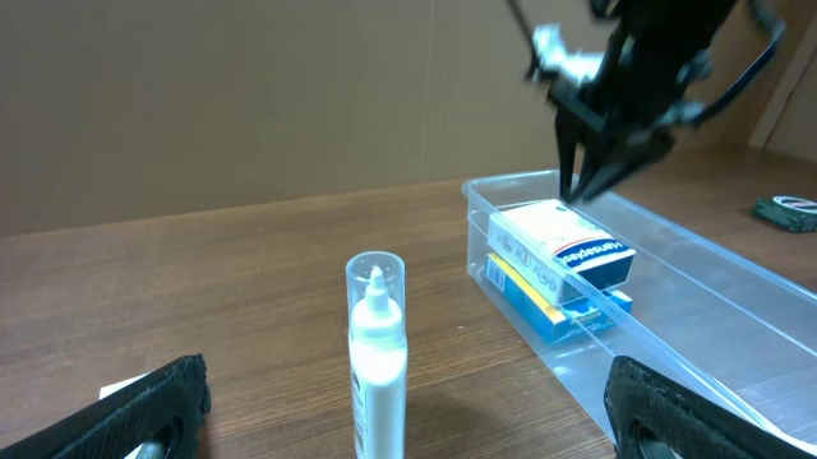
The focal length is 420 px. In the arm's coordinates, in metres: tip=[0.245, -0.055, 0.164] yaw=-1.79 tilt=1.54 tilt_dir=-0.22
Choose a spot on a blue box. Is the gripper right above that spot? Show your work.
Blue box: at (549, 306)
Spot straight below the gripper: below the image
Gap right in the image ≈ 0.111 m
Gap up in the image ≈ 0.188 m
Image right, in the arm's axes = (cos(yaw), sin(yaw)) = (cos(-1.79), sin(-1.79)) = (-0.217, -0.976)
Image up, in the arm's axes = (-sin(yaw), cos(yaw)) = (0.976, -0.217)
Move = gap right × image right + gap up × image up = 0.111 × (-0.217, -0.976) + 0.188 × (0.976, -0.217) = (0.159, -0.149) m
Target = tip + move = (0.245, -0.055) + (0.159, -0.149) = (0.404, -0.204) m
Distance to move = √(0.159² + (-0.149)²) = 0.218 m
Lined up (within 0.02 m)? 0.218 ≥ 0.02, so no
